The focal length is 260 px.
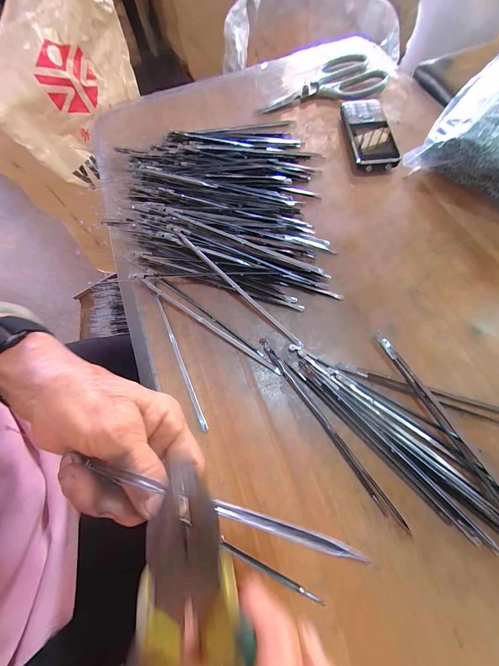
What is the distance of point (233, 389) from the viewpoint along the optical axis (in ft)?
0.797

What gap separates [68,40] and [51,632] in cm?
84.5

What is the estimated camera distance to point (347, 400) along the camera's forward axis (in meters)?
0.228

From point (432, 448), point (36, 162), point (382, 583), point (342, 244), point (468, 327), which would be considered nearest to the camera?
point (382, 583)

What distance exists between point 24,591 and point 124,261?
0.297 metres

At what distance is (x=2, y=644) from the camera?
184 millimetres

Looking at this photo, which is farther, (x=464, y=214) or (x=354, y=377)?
(x=464, y=214)

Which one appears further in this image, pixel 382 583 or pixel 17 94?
pixel 17 94

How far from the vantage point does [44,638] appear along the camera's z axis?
206 millimetres

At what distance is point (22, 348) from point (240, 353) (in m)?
0.163

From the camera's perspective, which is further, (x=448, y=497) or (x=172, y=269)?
(x=172, y=269)

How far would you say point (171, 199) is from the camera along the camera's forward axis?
1.024 ft

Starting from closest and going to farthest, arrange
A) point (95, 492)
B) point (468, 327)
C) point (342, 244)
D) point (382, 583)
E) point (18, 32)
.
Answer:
point (95, 492)
point (382, 583)
point (468, 327)
point (342, 244)
point (18, 32)

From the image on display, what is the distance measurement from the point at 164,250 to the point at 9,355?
17.5cm

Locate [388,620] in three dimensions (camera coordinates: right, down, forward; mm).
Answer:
(96, 197, 182)

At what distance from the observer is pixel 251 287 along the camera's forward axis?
0.273m

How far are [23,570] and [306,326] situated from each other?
0.302 metres

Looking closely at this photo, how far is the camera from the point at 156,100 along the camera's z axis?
412mm

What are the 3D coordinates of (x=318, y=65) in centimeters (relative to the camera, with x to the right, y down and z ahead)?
(10.6, -40.7, 40.3)

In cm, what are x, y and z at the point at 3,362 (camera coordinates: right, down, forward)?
(-16.3, 1.9, 17.5)

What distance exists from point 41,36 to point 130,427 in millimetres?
714

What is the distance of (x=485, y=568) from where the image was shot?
18.4 centimetres

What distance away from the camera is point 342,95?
38.5cm
